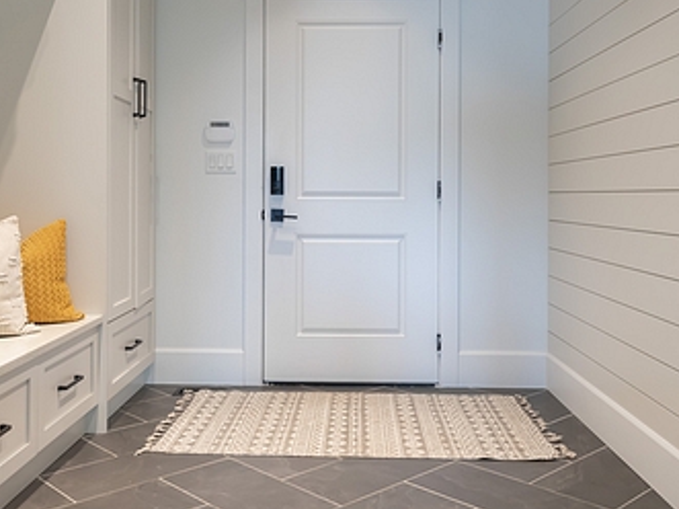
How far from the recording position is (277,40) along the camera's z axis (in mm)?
3612

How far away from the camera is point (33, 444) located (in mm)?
2382

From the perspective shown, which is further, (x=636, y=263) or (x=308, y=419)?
(x=308, y=419)

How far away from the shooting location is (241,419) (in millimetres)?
3157

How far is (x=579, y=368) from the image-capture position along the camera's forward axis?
3256mm

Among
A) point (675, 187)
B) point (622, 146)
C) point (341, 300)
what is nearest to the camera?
point (675, 187)

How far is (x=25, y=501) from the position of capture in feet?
7.60

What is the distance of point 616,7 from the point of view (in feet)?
8.91

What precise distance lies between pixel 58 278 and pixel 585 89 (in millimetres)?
2311

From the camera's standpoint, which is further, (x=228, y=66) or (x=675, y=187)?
(x=228, y=66)

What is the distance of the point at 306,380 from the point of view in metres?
3.77

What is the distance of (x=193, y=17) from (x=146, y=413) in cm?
196

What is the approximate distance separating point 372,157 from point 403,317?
0.84 meters

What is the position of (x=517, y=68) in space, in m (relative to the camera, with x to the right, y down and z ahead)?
(0.91, -0.96, 3.63)

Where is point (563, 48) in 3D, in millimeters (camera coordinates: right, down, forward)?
(1068, -989, 3377)

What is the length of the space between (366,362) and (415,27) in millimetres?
1737

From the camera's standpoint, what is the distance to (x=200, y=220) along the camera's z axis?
3.70m

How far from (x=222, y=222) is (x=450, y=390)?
4.72ft

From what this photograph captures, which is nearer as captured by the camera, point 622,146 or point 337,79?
point 622,146

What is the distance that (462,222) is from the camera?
145 inches

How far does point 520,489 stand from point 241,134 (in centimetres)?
214

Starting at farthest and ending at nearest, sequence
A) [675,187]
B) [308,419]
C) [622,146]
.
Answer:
[308,419] > [622,146] > [675,187]

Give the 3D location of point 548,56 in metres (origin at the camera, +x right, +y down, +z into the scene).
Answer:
(1.07, -1.01, 3.61)
